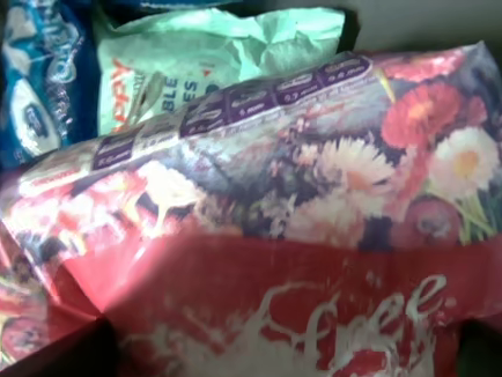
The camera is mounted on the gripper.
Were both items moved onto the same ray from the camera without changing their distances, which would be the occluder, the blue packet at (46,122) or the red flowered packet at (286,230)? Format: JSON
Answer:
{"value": "the red flowered packet"}
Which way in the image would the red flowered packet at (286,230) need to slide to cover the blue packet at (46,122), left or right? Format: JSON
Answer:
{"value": "left"}
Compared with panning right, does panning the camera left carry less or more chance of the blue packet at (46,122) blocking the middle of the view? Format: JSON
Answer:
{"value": "more"}
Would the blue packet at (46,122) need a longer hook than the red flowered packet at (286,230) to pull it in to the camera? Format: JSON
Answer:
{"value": "yes"}
